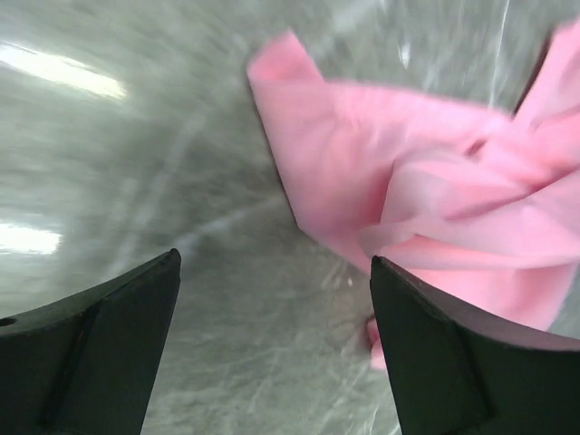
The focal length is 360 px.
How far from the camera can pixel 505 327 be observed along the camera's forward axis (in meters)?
0.076

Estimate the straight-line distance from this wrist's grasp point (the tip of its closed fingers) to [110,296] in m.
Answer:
0.069

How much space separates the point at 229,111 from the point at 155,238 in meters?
0.081

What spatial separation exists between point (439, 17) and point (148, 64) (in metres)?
0.192

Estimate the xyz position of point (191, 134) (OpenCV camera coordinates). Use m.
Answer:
(-0.052, -0.046, 0.190)

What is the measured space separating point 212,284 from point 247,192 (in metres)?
0.059

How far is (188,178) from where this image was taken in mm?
194

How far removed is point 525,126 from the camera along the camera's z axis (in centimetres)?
29.3

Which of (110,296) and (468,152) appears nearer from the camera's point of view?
(110,296)

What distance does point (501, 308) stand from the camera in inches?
11.18

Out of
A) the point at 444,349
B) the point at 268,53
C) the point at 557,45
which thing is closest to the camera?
the point at 444,349

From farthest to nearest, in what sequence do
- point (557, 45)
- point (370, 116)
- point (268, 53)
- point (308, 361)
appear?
point (557, 45)
point (308, 361)
point (370, 116)
point (268, 53)

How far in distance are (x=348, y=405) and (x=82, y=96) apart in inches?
11.07

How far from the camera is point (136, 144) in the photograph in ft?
0.591

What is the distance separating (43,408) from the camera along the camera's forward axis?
69 millimetres

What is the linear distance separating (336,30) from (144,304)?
0.609 feet

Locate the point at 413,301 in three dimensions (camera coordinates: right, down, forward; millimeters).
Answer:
(35, 23, 98)

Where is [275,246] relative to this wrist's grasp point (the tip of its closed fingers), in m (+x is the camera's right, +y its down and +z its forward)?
(-0.002, 0.000, 0.076)

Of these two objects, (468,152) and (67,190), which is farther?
(468,152)

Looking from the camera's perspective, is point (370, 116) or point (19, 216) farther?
point (370, 116)

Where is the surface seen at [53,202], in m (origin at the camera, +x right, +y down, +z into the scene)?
(-0.114, -0.008, 0.171)

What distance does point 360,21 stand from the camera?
21.5cm

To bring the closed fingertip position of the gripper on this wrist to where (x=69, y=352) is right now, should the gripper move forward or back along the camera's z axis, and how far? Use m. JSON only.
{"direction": "back", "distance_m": 0.075}

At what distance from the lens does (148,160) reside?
184 millimetres

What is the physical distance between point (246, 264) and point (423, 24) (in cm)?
19.6

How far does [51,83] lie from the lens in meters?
0.160

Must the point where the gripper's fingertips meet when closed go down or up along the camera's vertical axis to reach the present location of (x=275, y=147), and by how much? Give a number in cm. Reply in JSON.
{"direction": "up", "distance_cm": 6.0}
